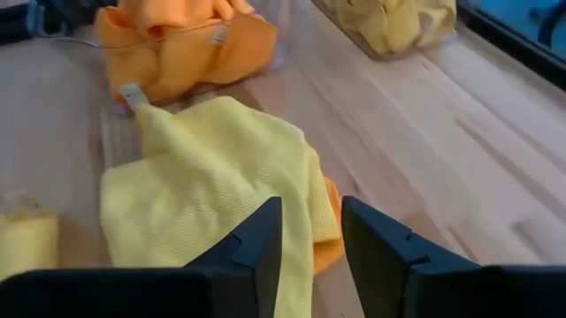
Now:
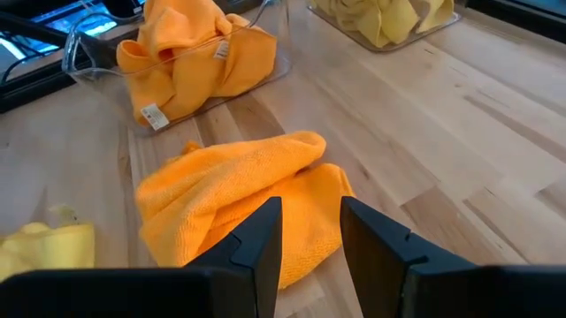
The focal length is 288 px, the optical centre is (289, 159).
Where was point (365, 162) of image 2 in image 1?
[357, 176]
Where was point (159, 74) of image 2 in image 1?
[146, 52]
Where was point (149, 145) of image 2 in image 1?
[125, 126]
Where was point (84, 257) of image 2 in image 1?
[47, 252]
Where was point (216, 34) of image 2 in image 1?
[213, 16]
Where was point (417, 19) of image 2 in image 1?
[419, 31]
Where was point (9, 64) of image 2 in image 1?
out of view
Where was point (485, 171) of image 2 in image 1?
[468, 199]
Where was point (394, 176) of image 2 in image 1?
[384, 193]
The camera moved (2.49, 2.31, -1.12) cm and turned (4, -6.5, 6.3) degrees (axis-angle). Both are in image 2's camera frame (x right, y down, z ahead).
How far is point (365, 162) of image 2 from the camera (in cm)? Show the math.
Same point in image 1: (357, 176)
Lens distortion: small
With the camera's turn undone = (357, 176) rotated by (-4, 6.5, -6.3) degrees = (396, 187)
Parallax in x = 396 − 365 = 31 px
Pixels from centre = 396 − 289 = 107 px
Depth = (focal length × move right − pixels from centre × move ahead) / parallax = (288 × 2.49 − 107 × (-1.12)) / 31 = (717.12 − (-119.84)) / 31 = 836.96 / 31 = 27.0 cm
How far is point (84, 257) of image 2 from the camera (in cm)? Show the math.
Same point in image 1: (47, 252)
Lens distortion: small
With the camera's turn undone = (47, 252) rotated by (-4, 6.5, -6.3) degrees = (104, 289)
Parallax in y = 289 − 257 = 32 px
Pixels from centre = 289 − 159 = 130 px
Depth = (focal length × move down − pixels from centre × move ahead) / parallax = (288 × 2.31 − 130 × (-1.12)) / 32 = (665.28 − (-145.6)) / 32 = 810.88 / 32 = 25.3 cm
